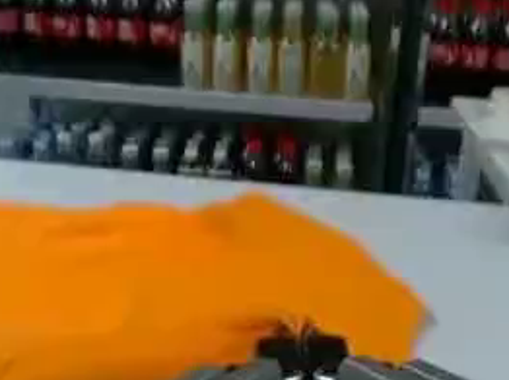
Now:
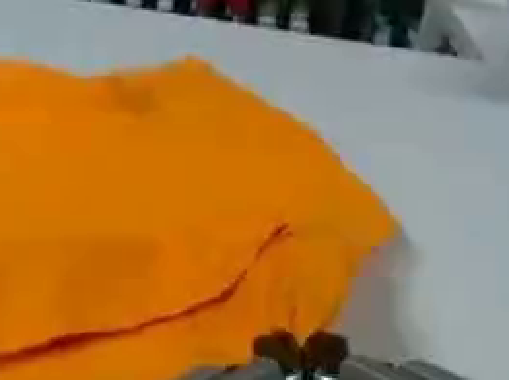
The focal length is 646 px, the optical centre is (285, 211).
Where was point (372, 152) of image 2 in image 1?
[431, 305]
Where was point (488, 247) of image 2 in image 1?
out of view
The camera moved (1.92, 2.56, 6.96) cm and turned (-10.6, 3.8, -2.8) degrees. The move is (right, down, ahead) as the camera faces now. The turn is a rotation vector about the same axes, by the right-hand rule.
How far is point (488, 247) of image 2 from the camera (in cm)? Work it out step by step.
Match in image 1: out of view, so can't triangulate
Depth by eye ≈ 37.9 cm
